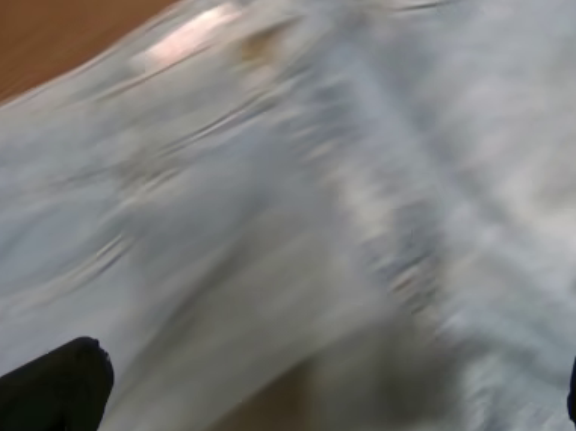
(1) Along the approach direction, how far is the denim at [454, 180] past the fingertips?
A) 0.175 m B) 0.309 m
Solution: A) 0.175 m
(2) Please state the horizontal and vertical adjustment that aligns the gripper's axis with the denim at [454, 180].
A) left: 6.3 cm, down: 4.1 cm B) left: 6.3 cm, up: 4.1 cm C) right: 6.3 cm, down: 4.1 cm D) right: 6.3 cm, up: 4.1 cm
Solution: C) right: 6.3 cm, down: 4.1 cm
